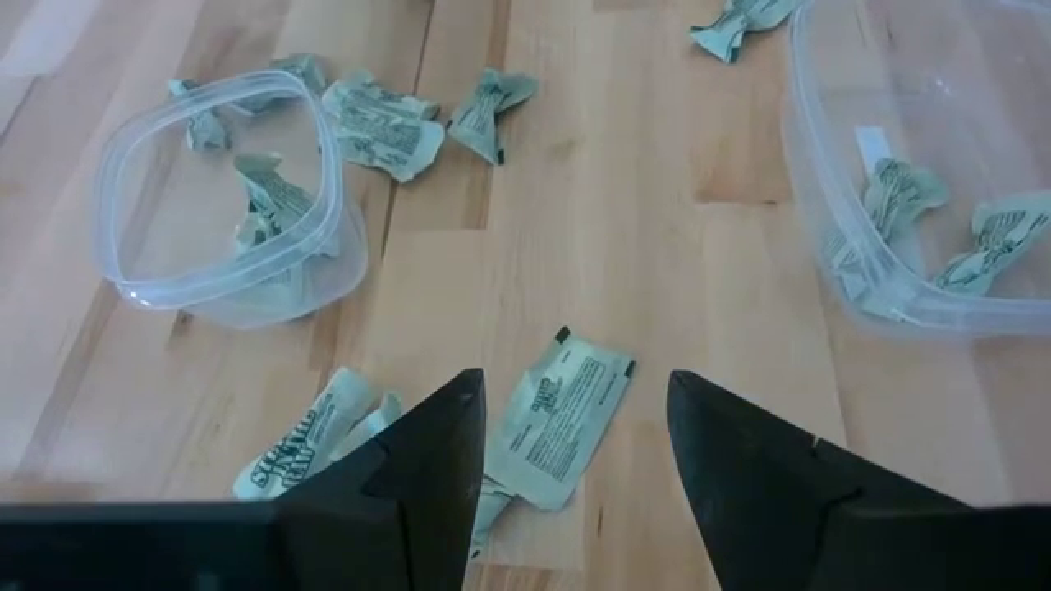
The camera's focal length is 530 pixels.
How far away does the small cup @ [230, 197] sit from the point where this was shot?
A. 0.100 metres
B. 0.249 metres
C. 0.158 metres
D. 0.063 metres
B
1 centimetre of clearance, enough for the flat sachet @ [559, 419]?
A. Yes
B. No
B
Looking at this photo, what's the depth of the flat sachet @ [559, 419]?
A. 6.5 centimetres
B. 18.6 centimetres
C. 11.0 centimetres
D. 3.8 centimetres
B
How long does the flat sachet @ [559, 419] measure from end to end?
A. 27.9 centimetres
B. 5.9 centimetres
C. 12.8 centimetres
B
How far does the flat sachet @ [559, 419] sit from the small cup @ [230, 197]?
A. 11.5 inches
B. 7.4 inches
B
